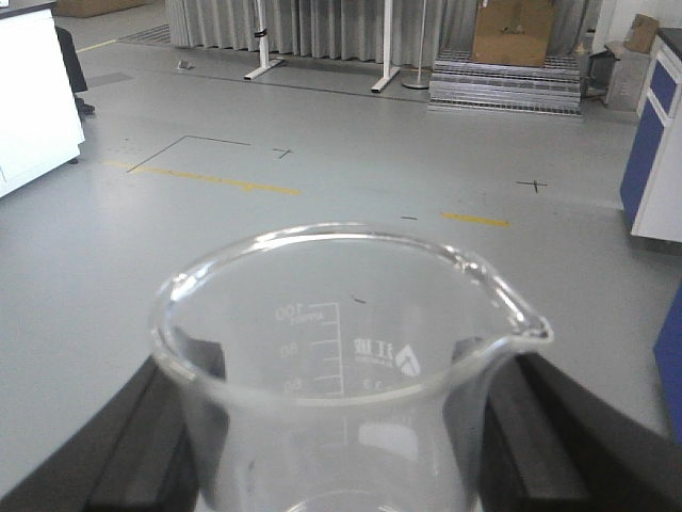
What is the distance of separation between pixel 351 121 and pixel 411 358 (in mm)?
3274

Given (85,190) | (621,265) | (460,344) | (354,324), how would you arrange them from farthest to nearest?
(85,190)
(621,265)
(354,324)
(460,344)

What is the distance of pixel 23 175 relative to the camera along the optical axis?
2485 millimetres

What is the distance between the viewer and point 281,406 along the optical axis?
3.62 inches

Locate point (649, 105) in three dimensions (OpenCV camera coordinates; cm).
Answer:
(118.1, -50.8, 202.2)

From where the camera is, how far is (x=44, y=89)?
247.3cm

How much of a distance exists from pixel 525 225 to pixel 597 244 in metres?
0.279

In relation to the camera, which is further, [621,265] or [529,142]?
[529,142]

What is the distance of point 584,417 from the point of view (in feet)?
0.296

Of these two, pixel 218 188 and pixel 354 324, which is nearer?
pixel 354 324

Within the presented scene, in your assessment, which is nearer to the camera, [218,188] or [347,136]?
[218,188]

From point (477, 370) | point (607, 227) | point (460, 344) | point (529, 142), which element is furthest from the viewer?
point (529, 142)

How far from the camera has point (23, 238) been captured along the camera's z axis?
6.996ft

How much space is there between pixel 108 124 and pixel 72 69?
355 mm

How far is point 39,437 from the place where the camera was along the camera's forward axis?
132.9 cm

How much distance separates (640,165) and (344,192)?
121.7cm

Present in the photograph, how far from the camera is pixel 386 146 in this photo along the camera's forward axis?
9.723 feet

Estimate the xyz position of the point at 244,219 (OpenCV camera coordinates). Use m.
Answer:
(-0.409, -0.082, 2.256)

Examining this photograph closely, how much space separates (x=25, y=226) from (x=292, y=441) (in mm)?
2491

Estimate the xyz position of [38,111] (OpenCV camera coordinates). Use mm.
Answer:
(-1404, -592, 2476)

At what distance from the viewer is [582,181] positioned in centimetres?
258.0

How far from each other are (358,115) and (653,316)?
2166 millimetres

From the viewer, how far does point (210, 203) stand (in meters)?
2.387
